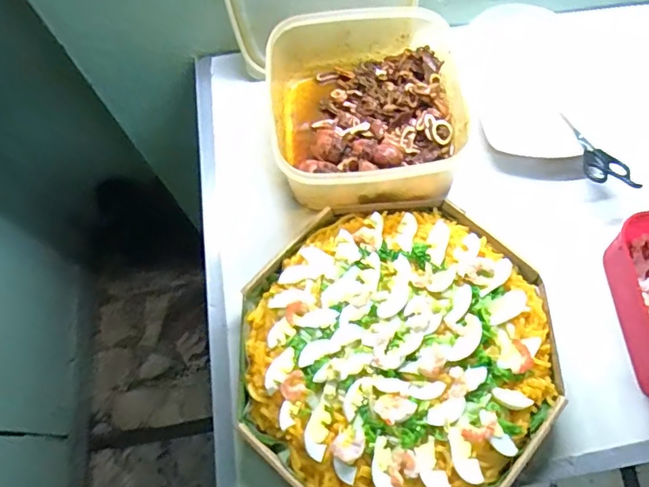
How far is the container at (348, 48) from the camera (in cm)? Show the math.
Edges: (269, 107), (468, 107)
Physical size parallel to the image plane ≈ 23.0 cm
Apparent size = 468 - 269 = 199 px
Focal length ≈ 530 px
Depth = focal length × physical size / apparent size = 530 × 23.0 / 199 = 61.3 cm
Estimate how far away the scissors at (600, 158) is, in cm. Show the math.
Edges: (566, 123), (642, 185)
Physical size parallel to the image plane ≈ 11.4 cm
Apparent size = √((642 - 566)² + (185 - 123)²) = 98 px
Depth = focal length × physical size / apparent size = 530 × 11.4 / 98 = 61.7 cm
